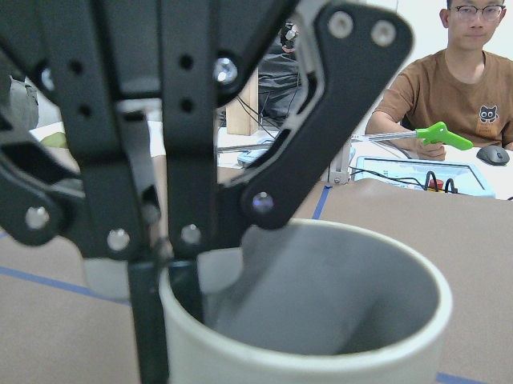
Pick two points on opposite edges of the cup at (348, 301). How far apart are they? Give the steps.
Physical size ≈ 8.0 cm
Opposite edges: (162, 301), (451, 301)
Apparent size = 451 - 162 = 289 px
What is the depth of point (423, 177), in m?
0.90
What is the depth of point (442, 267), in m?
0.44
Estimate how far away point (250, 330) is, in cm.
15.1
